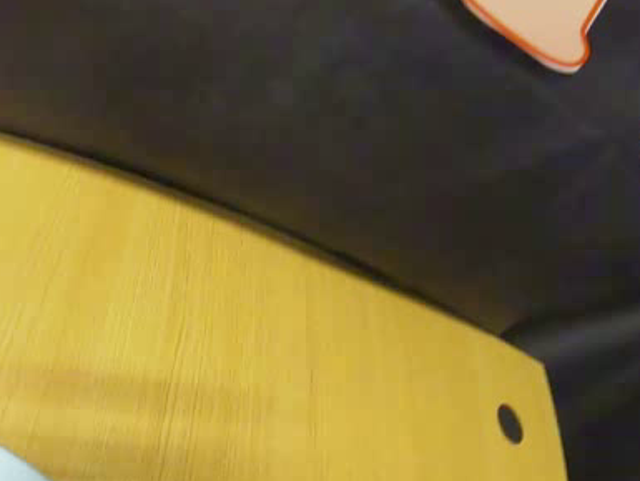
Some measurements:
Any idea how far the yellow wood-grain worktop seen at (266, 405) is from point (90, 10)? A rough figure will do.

382 millimeters

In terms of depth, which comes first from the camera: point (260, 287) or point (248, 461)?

point (248, 461)

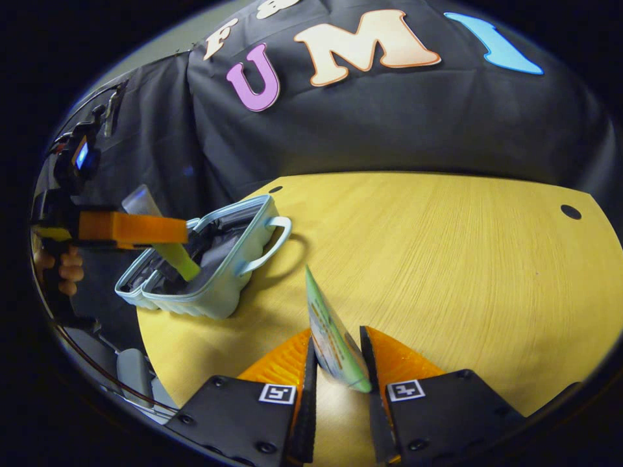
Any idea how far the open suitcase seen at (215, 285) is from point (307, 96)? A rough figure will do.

616 millimeters

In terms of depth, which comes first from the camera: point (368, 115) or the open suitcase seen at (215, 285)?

the open suitcase seen at (215, 285)

